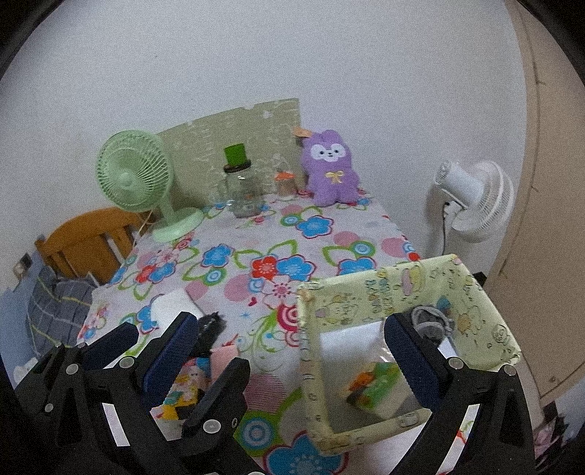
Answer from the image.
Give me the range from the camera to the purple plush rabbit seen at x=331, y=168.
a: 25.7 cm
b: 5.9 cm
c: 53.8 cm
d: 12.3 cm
c
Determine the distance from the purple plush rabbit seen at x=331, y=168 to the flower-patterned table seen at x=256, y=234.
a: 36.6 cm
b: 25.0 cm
b
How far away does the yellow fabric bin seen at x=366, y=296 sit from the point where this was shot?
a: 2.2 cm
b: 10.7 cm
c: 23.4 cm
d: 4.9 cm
c
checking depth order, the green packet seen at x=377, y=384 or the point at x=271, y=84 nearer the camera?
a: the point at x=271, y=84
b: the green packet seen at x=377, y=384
b
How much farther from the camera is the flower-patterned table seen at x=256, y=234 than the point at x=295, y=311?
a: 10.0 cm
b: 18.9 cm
b
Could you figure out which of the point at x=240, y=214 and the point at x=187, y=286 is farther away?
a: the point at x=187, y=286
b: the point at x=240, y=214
b
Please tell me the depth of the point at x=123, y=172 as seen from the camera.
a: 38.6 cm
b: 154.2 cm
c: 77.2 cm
a
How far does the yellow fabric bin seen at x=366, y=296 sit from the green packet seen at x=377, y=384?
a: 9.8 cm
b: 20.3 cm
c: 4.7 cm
a
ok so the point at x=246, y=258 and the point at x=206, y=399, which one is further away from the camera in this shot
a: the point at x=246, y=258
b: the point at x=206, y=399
a
